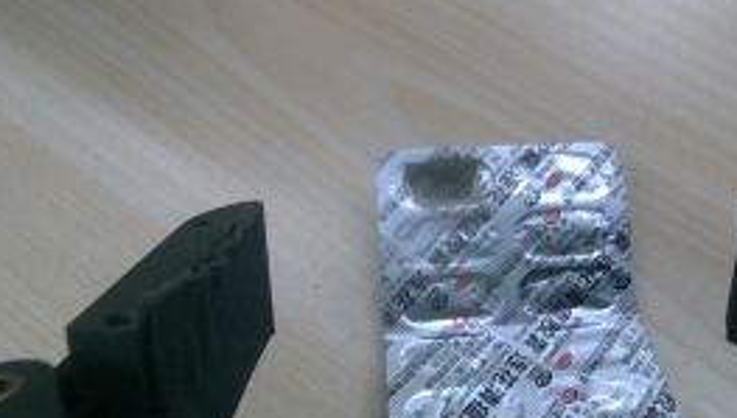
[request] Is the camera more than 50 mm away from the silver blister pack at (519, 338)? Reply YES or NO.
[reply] YES
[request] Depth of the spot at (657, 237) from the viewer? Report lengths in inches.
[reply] roughly 5.8 in
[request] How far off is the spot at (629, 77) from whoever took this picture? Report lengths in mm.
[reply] roughly 165 mm
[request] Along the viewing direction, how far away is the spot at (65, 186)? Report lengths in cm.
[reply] roughly 15.8 cm
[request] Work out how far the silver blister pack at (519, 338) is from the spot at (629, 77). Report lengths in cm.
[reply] roughly 8.7 cm
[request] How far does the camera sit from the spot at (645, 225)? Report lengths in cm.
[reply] roughly 14.8 cm
